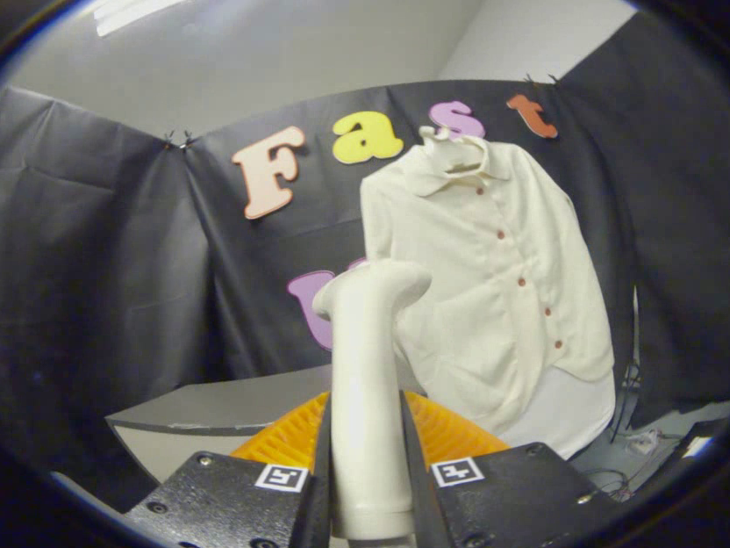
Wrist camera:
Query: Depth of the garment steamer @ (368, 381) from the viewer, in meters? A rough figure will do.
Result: 0.12
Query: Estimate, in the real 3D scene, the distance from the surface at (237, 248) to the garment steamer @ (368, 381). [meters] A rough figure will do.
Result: 0.84
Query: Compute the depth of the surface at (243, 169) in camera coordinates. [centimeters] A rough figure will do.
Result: 86
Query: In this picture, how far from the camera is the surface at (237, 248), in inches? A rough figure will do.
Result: 33
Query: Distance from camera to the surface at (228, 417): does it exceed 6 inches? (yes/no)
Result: yes
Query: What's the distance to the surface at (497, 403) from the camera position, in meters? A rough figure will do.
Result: 0.39
